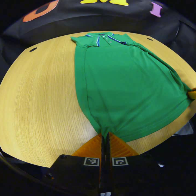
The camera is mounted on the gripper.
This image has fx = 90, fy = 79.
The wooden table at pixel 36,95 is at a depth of 18.6cm.
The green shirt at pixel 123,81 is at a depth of 20.3cm.
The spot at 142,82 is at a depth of 20.3cm.
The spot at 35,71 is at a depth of 23.5cm.
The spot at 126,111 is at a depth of 16.4cm.
